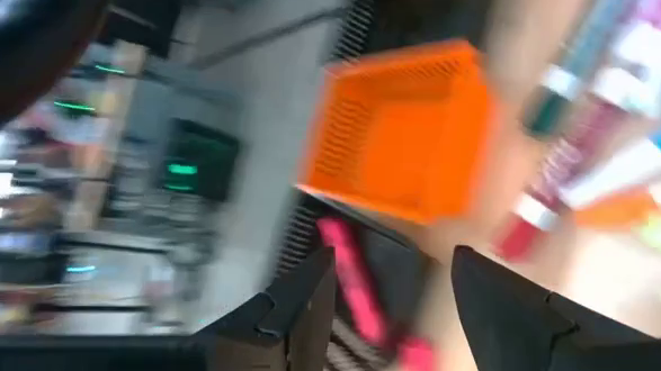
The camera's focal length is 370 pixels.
alignment move for the pink marker at (351,271)?
Left 2.0 cm / down 10.7 cm
How much more must the gripper move forward for its fingers to be level with the pink marker at (351,271)?
17.5 cm
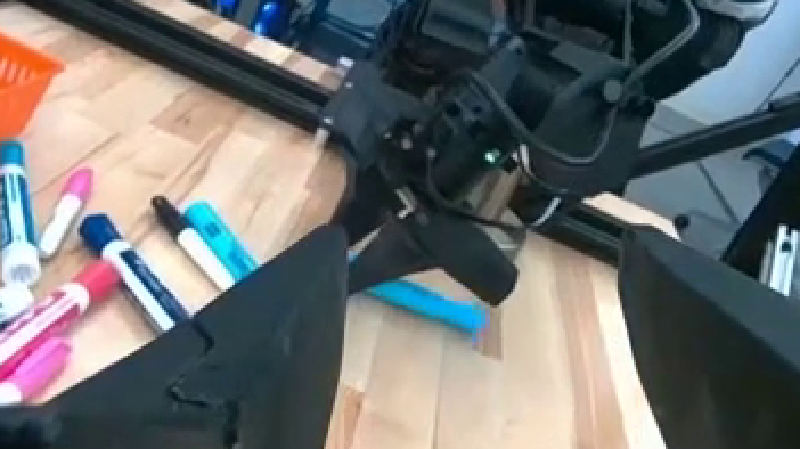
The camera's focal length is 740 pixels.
alignment move for the blue marker at (147,288)?
Left 15.8 cm / down 15.7 cm
How much more must the gripper move forward for its fingers to be level with the blue marker at (147,288)?
24.6 cm
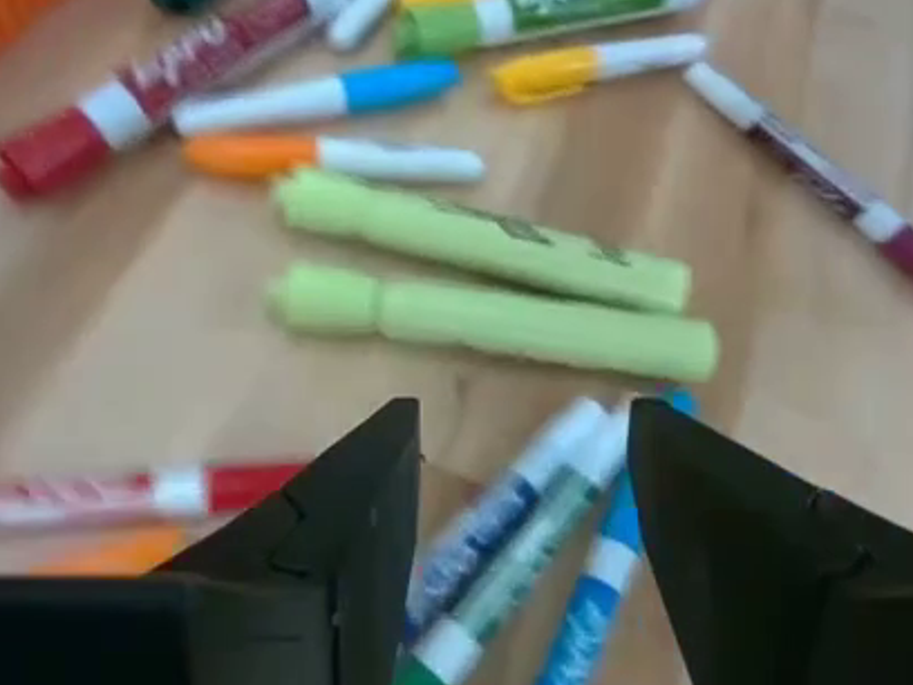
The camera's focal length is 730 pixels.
alignment move for the red marker at (849,200)?
Right 12.0 cm / up 0.6 cm
How much more must the gripper move forward for its fingers to be level with the light green marker at (589,1)?
17.9 cm
